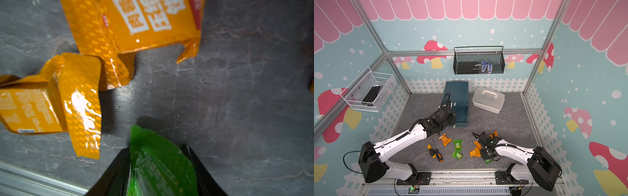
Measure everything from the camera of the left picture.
[request] The metal rail at (34,179) and the point at (229,96): which of them is farther from the lens?
[reply] Given the metal rail at (34,179) and the point at (229,96), the farther one from the lens is the metal rail at (34,179).
[request] Please compare the point at (140,119) and the point at (106,50) and say which is nearer to the camera.
[reply] Measured from the camera, the closer of the point at (140,119) and the point at (106,50) is the point at (106,50).
[request] please estimate depth for the point at (25,103)
A rough figure will do.
[reply] From the lens, the point at (25,103) is about 71 mm away.
[request] Range to the point at (107,43)? A rough figure will do.
[reply] Seen from the camera, the point at (107,43) lies at a depth of 64 mm.
[request] Straight-line distance, the point at (140,119) to the metal rail at (34,179)? A rough figure will do.
[reply] The Euclidean distance from the point at (140,119) to the metal rail at (34,179) measures 155 mm.
[request] How far is the point at (220,13) from me, looking through this camera? A rough figure will do.
[reply] From the viewpoint of this photo, the point at (220,13) is 62 mm away.
[request] From the camera, how far is the point at (35,92)? A rough figure will do.
[reply] The point at (35,92) has a depth from the camera of 68 mm.
